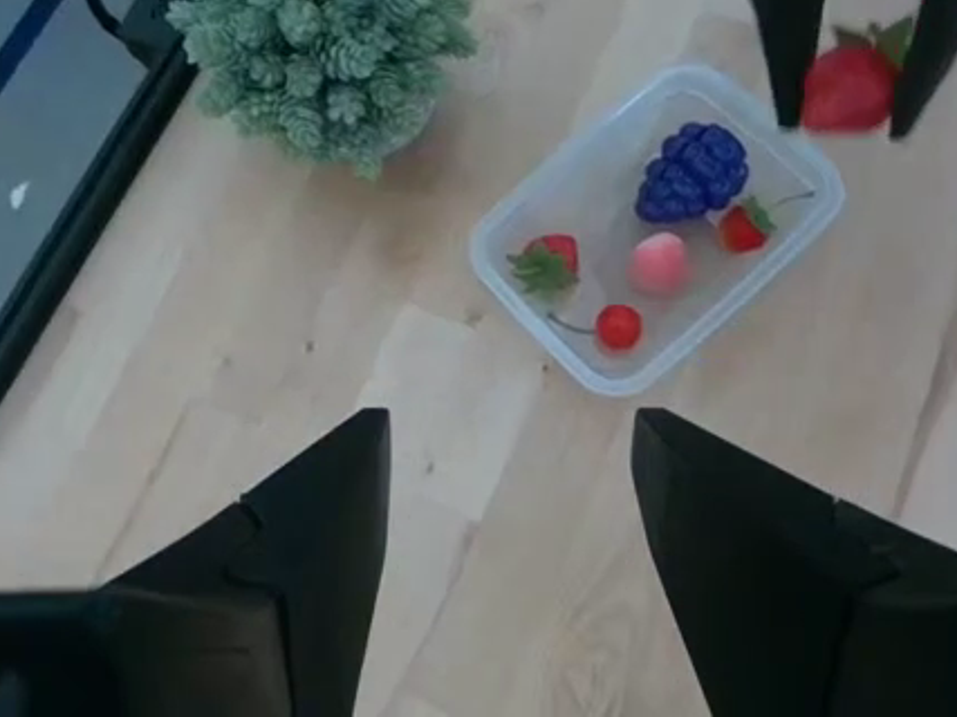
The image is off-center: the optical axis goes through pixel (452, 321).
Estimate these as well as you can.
[request] Measured from the gripper fingertips, where does the pale-green spiky ball sit? Use inches and the camera axes x right, y down, z forward, and give x, y, z.
[reply] (-2.9, -6.3, 9.2)
[request] Using camera axes x right, y down, z forward, what displacement in inches would take the gripper's fingertips to the pink berry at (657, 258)?
[reply] (4.0, -2.1, 11.1)
